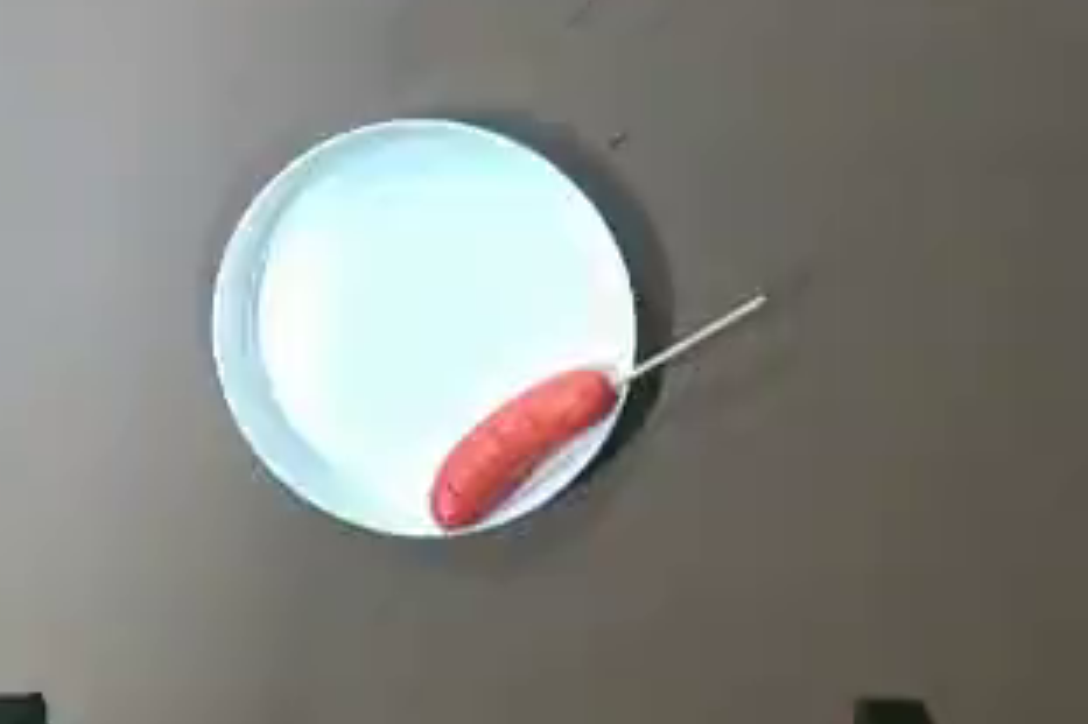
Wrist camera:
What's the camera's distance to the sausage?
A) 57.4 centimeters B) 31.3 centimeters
A) 57.4 centimeters
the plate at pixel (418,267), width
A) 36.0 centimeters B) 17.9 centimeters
B) 17.9 centimeters
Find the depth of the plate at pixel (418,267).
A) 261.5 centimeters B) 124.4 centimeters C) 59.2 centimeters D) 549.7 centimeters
C) 59.2 centimeters
